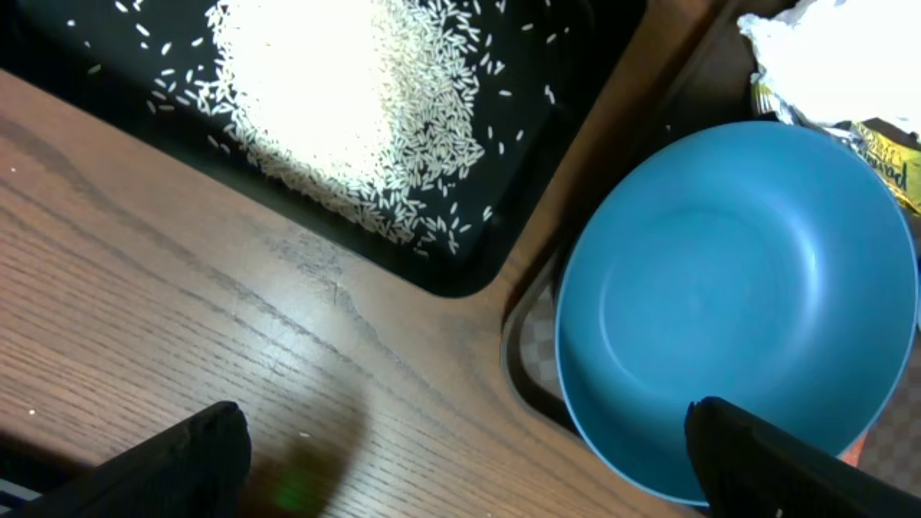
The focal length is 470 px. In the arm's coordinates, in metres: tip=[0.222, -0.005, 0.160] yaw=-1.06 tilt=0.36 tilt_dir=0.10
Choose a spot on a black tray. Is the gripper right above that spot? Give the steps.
Black tray: at (46, 55)
Where the gripper would land: (418, 288)
Gap right in the image ≈ -0.177 m
Gap up in the image ≈ 0.112 m
Image right, in the arm's axes = (cos(yaw), sin(yaw)) = (cos(-1.06), sin(-1.06)) = (0.489, -0.872)
Image up, in the arm's axes = (-sin(yaw), cos(yaw)) = (0.872, 0.489)
Move = gap right × image right + gap up × image up = -0.177 × (0.489, -0.872) + 0.112 × (0.872, 0.489) = (0.011, 0.209) m
Target = tip + move = (0.222, -0.005) + (0.011, 0.209) = (0.233, 0.204) m
Length of the move = √(0.011² + 0.209²) = 0.209 m
Lined up (within 0.02 m)? 0.209 ≥ 0.02, so no
